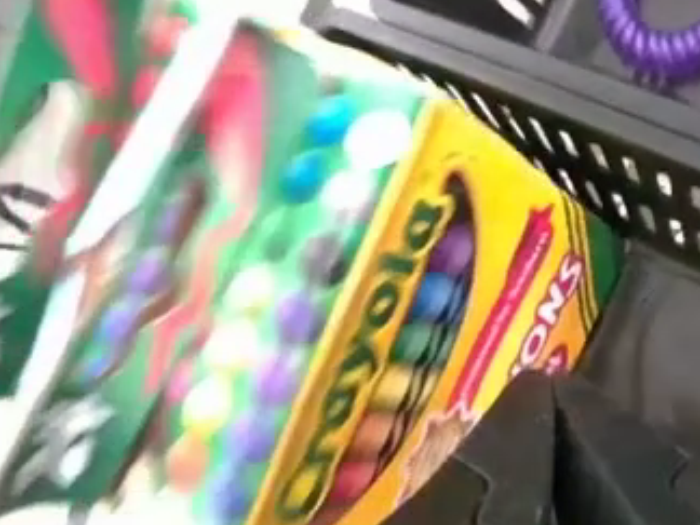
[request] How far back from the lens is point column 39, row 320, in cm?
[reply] 11.6 cm
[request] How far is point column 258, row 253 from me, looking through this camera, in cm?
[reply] 9.6 cm
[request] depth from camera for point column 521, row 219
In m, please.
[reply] 0.116 m
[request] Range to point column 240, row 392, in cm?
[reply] 9.5 cm
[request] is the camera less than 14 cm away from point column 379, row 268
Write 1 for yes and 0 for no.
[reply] 1
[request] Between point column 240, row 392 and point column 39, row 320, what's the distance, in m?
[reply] 0.039 m
